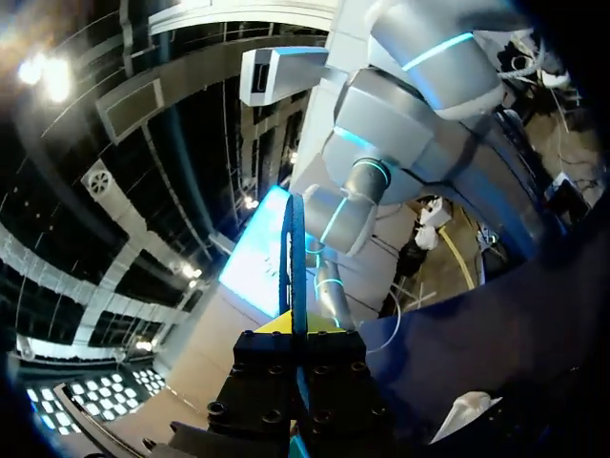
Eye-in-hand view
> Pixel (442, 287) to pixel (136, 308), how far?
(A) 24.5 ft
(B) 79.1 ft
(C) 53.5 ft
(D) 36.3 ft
A
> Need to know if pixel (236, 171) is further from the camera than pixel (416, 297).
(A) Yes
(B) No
A
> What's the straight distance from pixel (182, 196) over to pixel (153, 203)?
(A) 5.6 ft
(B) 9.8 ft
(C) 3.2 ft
C
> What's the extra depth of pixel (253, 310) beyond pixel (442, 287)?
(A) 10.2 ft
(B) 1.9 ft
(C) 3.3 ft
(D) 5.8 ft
B
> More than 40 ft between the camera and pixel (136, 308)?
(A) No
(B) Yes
A
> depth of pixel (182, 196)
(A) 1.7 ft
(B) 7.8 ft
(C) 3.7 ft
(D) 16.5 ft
D
